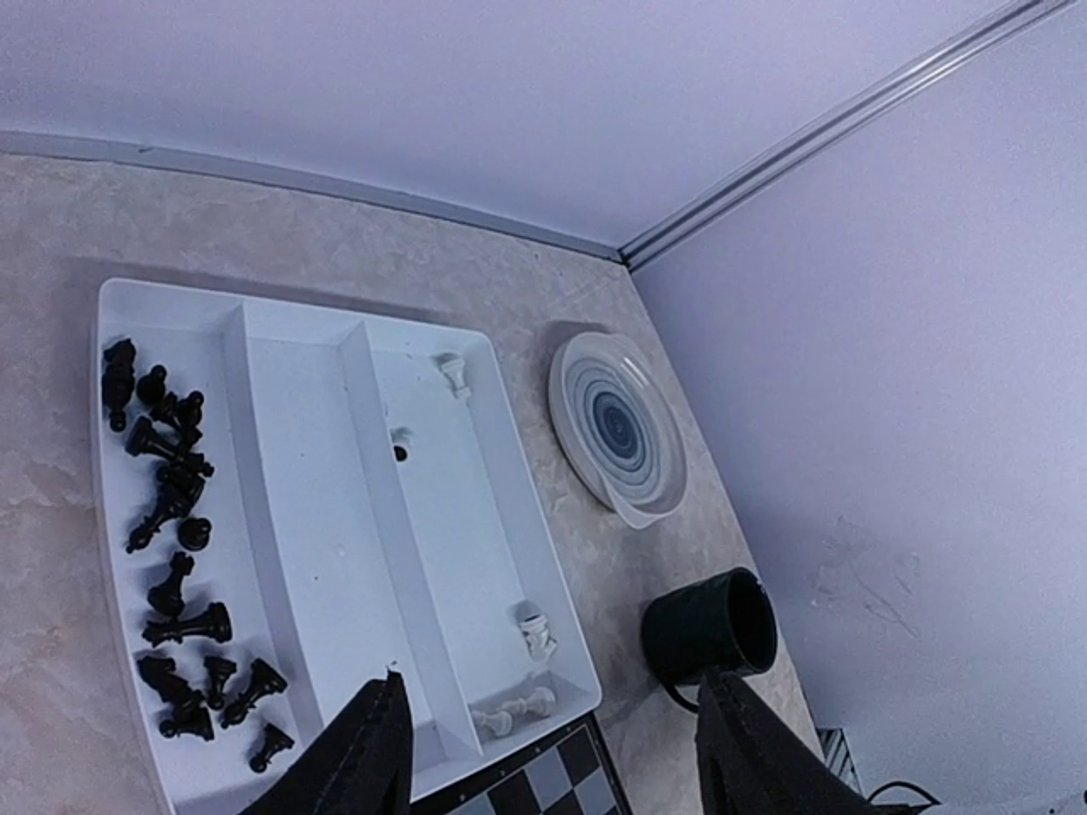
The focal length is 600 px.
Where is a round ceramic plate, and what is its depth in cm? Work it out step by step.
Position in the image: (620, 440)
Opposite edges: (569, 341), (663, 516)
Size in pixels = √((663 - 569)² + (516 - 341)²) = 199 px
True size ≈ 18.1 cm
Depth = focal length × true size / size in pixels = 600 × 18.1 / 199 = 54.6 cm
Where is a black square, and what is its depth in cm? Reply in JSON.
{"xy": [574, 751], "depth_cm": 34.1}
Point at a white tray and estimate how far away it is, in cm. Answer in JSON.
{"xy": [357, 564], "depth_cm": 31.2}
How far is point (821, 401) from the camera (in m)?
0.704
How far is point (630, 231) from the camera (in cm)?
78.9
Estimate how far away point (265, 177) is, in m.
0.399
